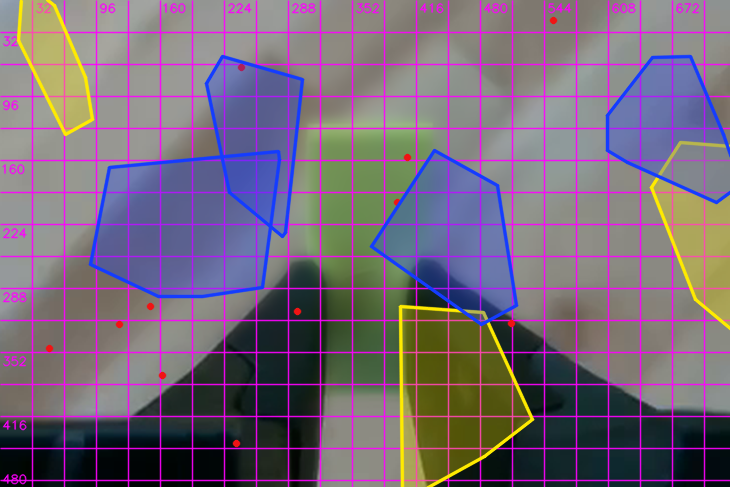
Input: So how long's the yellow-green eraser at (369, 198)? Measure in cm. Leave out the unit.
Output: 4.4
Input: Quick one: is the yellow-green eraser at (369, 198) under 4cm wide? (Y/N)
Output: Y
